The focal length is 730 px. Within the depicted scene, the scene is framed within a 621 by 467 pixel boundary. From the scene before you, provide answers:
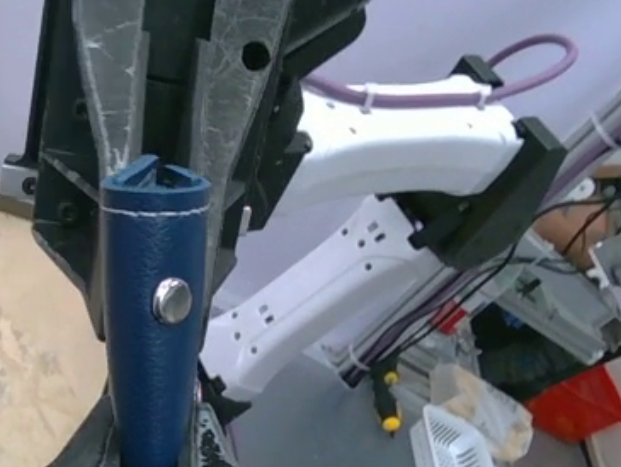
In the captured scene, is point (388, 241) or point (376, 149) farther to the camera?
point (388, 241)

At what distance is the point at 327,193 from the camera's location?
416 millimetres

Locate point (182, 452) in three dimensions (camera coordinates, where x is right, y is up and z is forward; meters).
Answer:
(-0.019, -0.033, 0.105)

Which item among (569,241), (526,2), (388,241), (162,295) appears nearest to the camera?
(162,295)

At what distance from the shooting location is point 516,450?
101.4 centimetres

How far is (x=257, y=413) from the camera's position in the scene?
80.4cm

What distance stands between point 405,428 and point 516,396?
916 millimetres

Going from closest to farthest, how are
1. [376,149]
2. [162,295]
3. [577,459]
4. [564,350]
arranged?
[162,295]
[376,149]
[564,350]
[577,459]

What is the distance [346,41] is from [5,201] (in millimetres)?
563

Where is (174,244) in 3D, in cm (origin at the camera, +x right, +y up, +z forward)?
(-1.9, -0.2, 10.1)

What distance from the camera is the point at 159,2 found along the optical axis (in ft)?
0.63

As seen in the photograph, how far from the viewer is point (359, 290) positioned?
54.9 cm

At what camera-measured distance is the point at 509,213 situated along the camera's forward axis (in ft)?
1.68

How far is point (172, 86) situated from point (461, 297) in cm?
77.4

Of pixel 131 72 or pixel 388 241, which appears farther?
pixel 388 241

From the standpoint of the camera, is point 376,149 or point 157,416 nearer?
point 157,416

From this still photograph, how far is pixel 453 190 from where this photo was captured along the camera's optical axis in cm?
48.6

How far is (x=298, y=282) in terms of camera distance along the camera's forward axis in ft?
1.86

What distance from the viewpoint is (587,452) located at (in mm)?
3066

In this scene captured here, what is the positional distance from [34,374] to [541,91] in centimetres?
57.4

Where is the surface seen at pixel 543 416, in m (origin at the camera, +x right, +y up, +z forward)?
(0.891, -0.716, 2.957)

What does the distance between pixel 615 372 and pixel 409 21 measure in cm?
277.0

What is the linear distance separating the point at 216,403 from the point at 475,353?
73.5cm
